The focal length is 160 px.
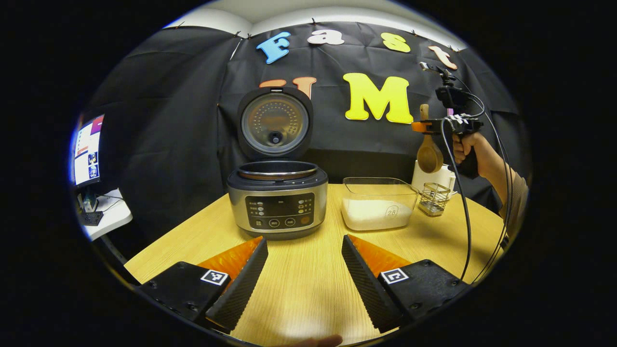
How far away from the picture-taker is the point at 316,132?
0.628 meters

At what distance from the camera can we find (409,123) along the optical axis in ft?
1.693

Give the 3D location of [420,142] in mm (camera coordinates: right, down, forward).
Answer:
(498, -165, 526)

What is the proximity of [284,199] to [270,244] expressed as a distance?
0.394 feet

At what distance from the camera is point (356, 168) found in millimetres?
650

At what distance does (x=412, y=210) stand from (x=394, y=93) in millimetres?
553

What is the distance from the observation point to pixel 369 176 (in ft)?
2.152

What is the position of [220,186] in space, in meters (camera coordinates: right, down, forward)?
(-0.490, 0.069, 0.754)

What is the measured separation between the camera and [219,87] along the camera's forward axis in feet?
2.071

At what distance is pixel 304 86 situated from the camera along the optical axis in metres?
0.601

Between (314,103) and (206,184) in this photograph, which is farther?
(206,184)

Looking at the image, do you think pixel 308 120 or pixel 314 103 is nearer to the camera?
pixel 308 120

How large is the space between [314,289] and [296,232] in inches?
5.07

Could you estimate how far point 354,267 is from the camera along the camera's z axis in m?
0.097

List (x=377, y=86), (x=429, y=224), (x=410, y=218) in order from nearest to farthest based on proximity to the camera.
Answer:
(x=429, y=224), (x=410, y=218), (x=377, y=86)

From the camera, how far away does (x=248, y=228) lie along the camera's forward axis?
245 millimetres

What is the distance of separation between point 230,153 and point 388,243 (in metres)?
0.822

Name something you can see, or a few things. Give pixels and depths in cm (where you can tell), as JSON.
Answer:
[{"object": "wooden spoon", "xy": [429, 154]}, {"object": "wooden table", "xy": [299, 284], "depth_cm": 16.7}, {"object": "rice cooker", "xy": [278, 203], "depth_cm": 23.5}, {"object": "monitor", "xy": [87, 149]}, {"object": "wire chopstick holder", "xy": [433, 198]}]
